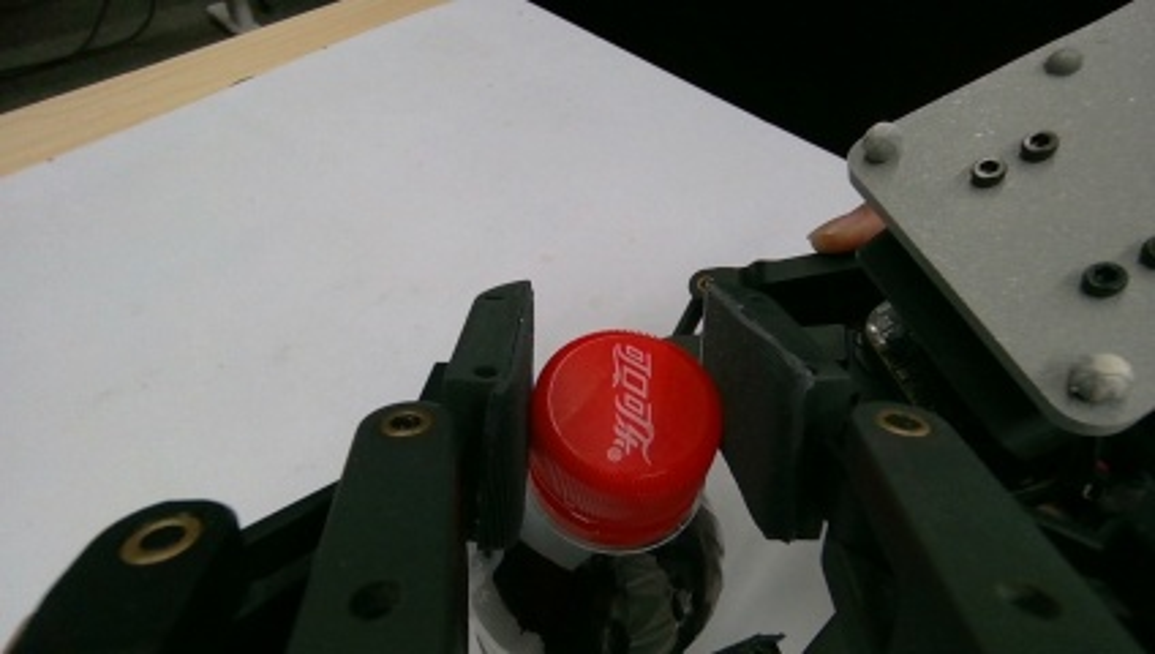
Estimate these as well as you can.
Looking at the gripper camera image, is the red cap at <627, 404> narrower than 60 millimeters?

Yes

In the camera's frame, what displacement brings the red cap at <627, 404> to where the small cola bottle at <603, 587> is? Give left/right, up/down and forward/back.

2 millimeters left; 42 millimeters down; 30 millimeters forward

